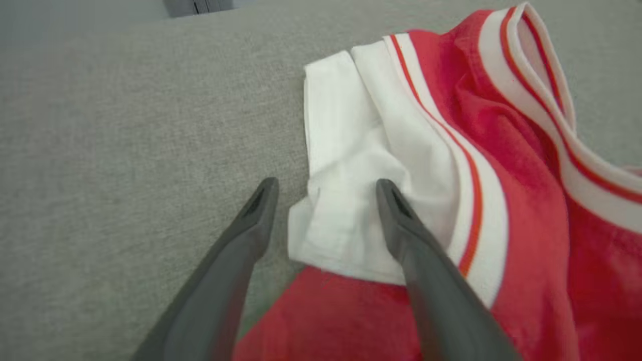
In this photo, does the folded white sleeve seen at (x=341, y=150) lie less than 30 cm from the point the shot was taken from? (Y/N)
Y
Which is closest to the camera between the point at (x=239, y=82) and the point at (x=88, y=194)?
The point at (x=88, y=194)
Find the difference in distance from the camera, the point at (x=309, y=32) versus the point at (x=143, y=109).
4.3 cm
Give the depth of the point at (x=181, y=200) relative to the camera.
10.4 cm
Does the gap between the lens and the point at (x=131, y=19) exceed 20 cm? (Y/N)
Y
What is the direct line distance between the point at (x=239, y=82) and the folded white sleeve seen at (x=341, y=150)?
7.0 cm
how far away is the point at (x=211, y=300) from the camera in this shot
6.0 cm
